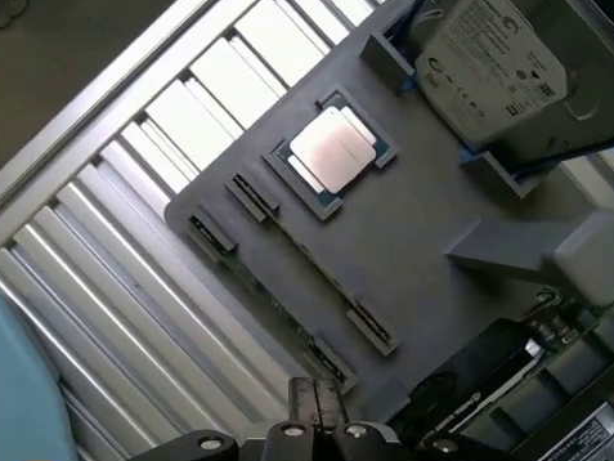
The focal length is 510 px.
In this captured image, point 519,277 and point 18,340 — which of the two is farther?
point 18,340

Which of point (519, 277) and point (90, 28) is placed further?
point (90, 28)

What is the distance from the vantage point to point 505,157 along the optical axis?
0.299 metres

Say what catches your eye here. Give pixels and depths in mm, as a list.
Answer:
- grey holder plate (415,211): 326 mm
- ram (267,299): 314 mm
- processor chip (335,151): 310 mm

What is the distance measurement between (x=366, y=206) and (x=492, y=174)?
0.248 ft

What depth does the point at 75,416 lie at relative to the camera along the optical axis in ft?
1.057

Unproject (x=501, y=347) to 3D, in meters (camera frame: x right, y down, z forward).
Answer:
(0.102, 0.061, 0.270)

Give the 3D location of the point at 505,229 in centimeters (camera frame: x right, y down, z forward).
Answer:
(10.8, 0.0, 28.4)

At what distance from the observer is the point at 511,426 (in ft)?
1.110

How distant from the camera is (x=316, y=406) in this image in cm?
13.0

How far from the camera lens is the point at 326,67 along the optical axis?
0.325m

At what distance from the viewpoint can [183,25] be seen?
1.073ft

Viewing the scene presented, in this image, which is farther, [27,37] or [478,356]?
[27,37]

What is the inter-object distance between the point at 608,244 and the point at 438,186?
0.142 metres

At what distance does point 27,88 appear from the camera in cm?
113.5

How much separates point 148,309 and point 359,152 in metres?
0.170

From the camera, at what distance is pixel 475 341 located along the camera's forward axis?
296mm

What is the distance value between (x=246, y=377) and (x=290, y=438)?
0.233 meters
